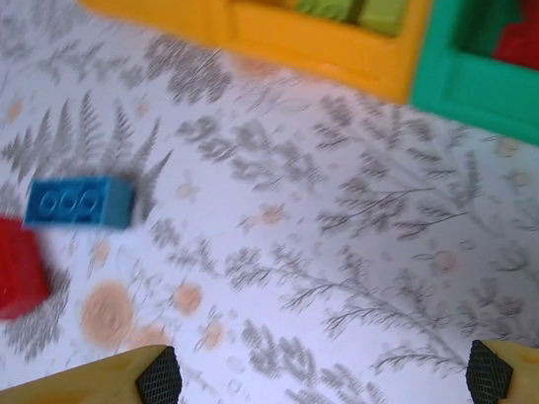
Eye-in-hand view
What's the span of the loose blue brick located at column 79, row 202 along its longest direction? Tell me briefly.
I'd guess 0.069 m.
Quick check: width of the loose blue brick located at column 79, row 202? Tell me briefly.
I'd estimate 0.030 m.
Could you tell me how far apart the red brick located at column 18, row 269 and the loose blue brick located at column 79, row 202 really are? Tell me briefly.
It comes to 0.060 m.
